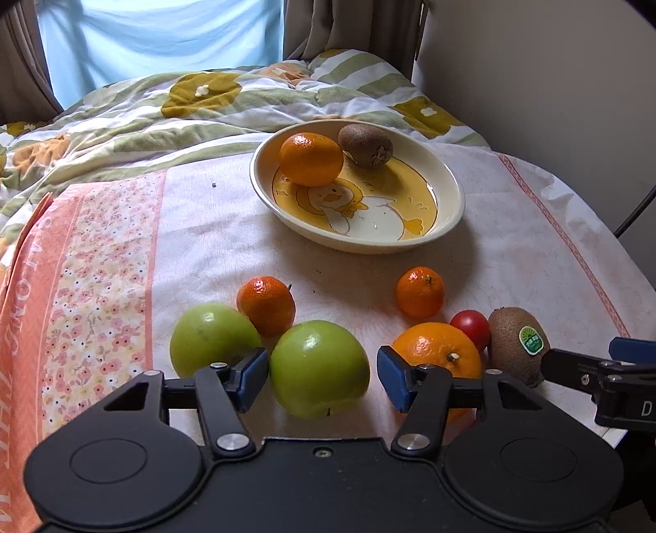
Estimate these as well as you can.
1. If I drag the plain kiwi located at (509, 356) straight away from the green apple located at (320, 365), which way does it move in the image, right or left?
right
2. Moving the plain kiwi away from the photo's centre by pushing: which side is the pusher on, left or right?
left
